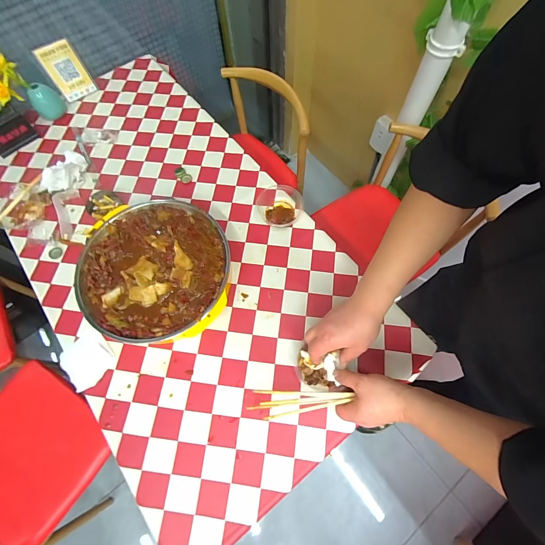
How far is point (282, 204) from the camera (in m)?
0.68
